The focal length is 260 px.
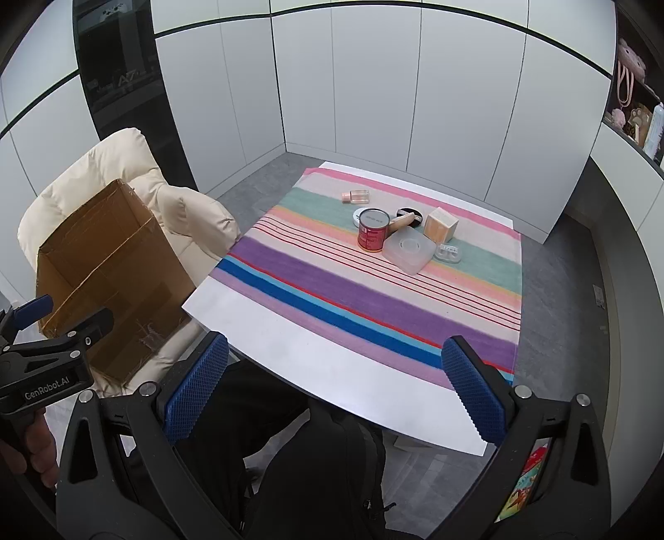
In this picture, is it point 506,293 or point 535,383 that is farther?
point 535,383

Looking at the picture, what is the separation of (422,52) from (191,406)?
4.273 feet

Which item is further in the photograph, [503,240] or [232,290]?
[503,240]

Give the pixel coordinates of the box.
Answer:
(108, 283)

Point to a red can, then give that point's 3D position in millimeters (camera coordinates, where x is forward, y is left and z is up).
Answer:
(374, 231), at (426, -69, 52)

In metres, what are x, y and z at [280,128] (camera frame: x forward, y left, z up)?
(1.545, 0.357, 0.910)

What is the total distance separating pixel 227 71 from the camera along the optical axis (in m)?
0.98

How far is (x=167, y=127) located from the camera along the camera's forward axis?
0.89m

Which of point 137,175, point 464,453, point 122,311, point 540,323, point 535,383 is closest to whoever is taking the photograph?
point 464,453

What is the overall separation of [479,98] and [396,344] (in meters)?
1.10

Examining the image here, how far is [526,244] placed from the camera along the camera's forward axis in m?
1.07

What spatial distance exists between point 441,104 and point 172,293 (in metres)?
1.24

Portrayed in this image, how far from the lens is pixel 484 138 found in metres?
0.93

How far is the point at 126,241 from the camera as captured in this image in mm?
265

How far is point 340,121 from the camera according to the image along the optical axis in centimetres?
132.1

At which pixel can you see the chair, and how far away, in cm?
(137, 175), 52.9 cm

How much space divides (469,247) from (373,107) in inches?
40.66

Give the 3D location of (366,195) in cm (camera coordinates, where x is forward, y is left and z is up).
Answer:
(54.8, -7.4, 14.7)

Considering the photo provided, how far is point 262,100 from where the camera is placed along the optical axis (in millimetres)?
1297

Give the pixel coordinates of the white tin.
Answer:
[357,217]

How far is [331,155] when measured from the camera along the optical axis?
5.020ft
